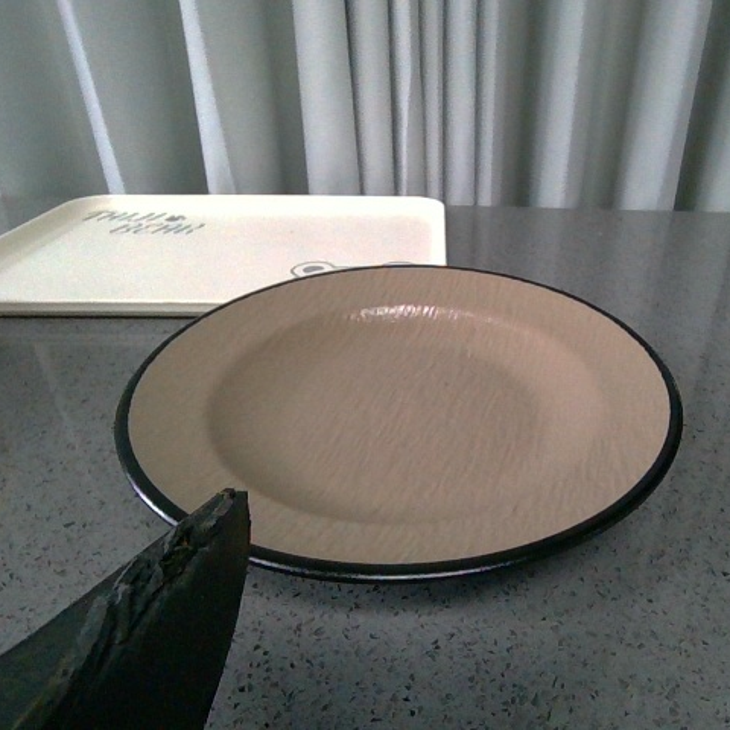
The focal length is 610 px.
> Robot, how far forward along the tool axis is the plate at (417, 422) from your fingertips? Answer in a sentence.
Measured along the approach axis, the fingertips are short of the plate at (417, 422) by 15 cm.
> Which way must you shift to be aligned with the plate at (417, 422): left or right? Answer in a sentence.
In the photo, the plate at (417, 422) is found to the left of the gripper.
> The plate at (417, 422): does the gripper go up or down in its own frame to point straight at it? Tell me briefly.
Move the gripper down.
